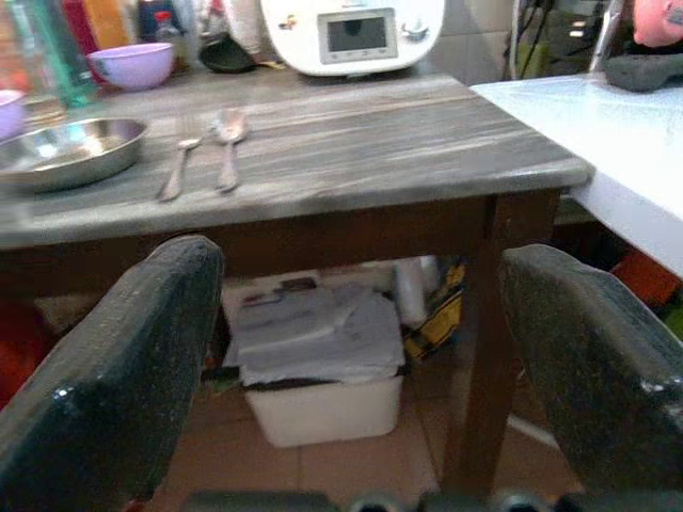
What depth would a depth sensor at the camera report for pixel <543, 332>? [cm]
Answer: 8 centimeters.
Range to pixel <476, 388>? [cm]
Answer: 54 centimeters.
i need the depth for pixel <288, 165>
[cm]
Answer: 41 centimeters.
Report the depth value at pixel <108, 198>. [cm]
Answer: 38 centimeters.
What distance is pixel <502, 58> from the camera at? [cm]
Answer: 99 centimeters.
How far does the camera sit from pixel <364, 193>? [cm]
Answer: 36 centimeters.
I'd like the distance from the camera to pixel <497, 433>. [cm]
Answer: 60 centimeters.
